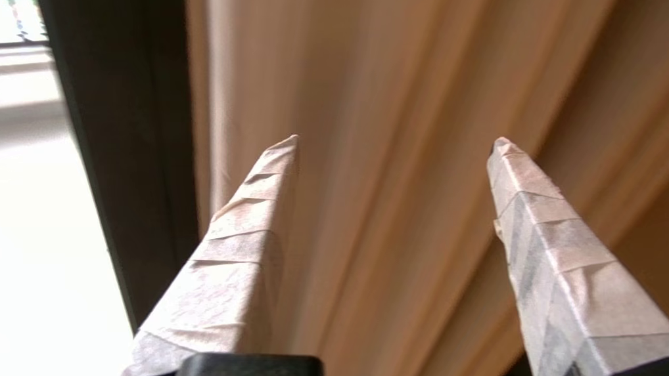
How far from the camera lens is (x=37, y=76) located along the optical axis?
68.17 inches

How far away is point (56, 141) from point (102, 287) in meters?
0.719

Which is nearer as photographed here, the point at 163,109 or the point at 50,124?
the point at 163,109

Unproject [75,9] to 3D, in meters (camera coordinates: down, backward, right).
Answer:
(-0.165, -0.401, -0.238)

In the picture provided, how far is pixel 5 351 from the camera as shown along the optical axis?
122.2 cm

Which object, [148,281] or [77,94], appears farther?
[148,281]

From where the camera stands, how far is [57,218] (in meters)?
1.521

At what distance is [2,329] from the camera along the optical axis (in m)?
1.257

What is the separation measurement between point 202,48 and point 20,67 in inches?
64.96

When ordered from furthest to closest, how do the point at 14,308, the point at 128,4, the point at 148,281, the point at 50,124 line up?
the point at 50,124 > the point at 14,308 > the point at 148,281 > the point at 128,4

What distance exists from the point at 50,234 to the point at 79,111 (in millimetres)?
1234

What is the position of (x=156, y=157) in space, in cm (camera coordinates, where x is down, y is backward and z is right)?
(-3.7, -54.2, -21.9)

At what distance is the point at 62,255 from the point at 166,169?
112.2 cm

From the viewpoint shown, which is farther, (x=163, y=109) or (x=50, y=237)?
(x=50, y=237)

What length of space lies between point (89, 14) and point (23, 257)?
1.303 meters

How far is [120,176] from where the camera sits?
54.0 cm

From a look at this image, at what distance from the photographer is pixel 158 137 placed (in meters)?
0.523

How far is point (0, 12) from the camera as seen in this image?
161.5 cm

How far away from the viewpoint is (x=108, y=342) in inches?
50.22

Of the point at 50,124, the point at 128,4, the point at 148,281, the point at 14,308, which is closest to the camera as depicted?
the point at 128,4

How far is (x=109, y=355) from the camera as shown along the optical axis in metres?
1.253

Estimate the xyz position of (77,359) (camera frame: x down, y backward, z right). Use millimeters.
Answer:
(473, -1234, -705)
